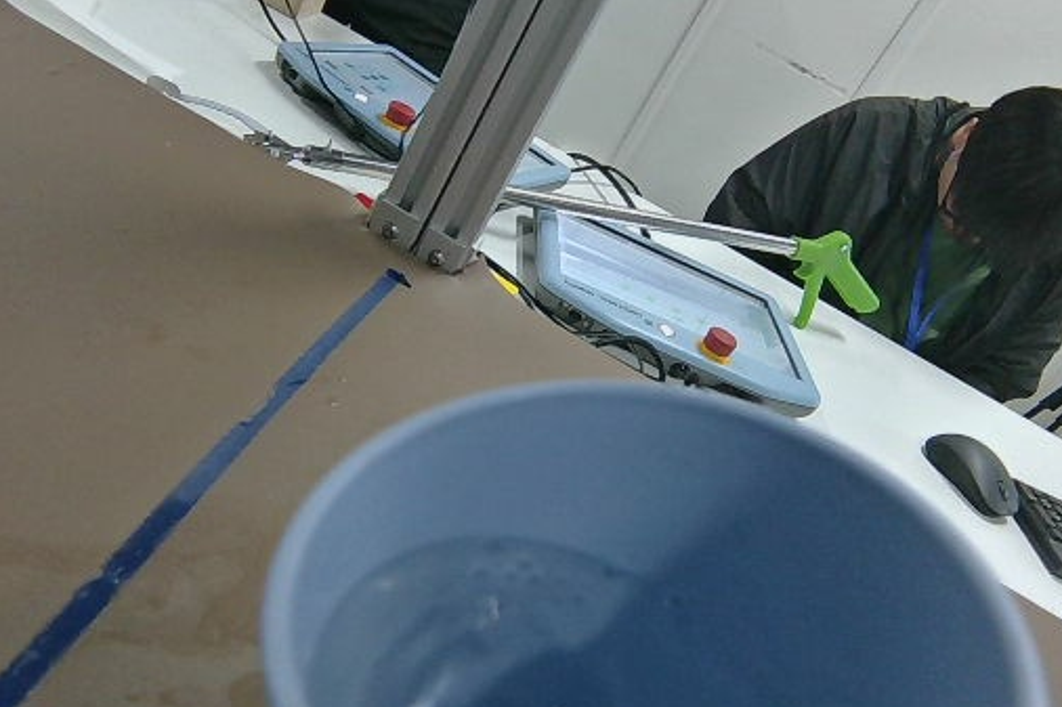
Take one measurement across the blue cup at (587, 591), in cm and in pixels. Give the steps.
Real span ≈ 13.4 cm
Endpoints: (267, 591), (1002, 591)
Span in the image = 1002 - 267 = 735 px
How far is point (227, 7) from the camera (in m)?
1.140
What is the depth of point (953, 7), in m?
2.185
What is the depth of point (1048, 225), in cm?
122.0
